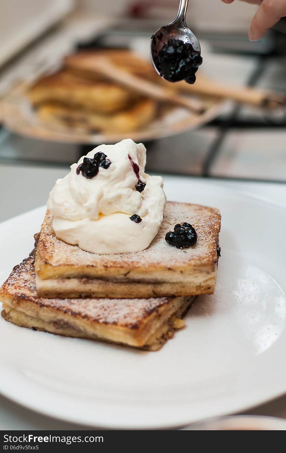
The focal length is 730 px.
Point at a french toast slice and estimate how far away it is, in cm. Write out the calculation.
Pixel: (134, 266)
Edges: (37, 275), (215, 251)
Apparent size = sqrt((215 - 37)**2 + (275 - 251)**2) = 180 px
True size ~ 10.4 cm
Distance from the camera = focal length * true size / apparent size = 730 * 10.4 / 180 = 42.2 cm
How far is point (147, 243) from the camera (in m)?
0.439
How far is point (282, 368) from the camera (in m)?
0.387
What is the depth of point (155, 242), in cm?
44.8
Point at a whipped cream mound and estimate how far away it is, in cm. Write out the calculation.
Pixel: (109, 203)
Edges: (57, 235), (160, 176)
Apparent size = sqrt((160 - 57)**2 + (235 - 176)**2) = 119 px
True size ~ 7.1 cm
Distance from the camera = focal length * true size / apparent size = 730 * 7.1 / 119 = 43.6 cm
